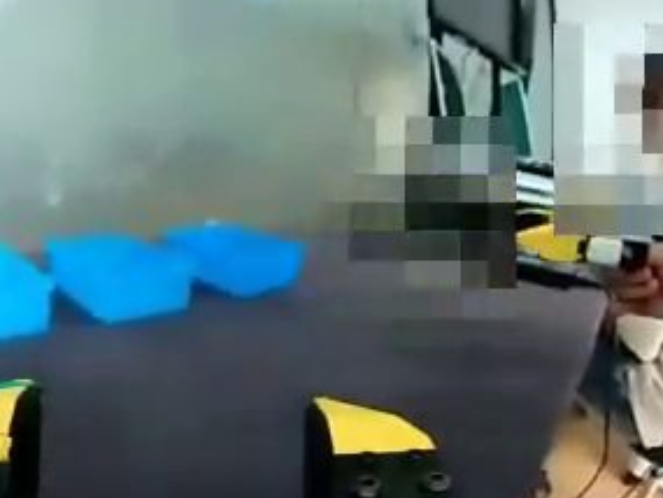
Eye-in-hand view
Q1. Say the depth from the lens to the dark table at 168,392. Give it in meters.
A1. 0.356 m.

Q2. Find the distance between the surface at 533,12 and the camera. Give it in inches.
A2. 47.1 in.

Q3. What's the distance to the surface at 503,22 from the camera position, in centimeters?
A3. 105.3 cm.

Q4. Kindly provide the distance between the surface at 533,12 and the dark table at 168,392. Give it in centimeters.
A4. 133.3 cm.

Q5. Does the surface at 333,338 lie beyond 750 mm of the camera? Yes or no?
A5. No.

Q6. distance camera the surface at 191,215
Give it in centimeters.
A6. 90.6 cm.

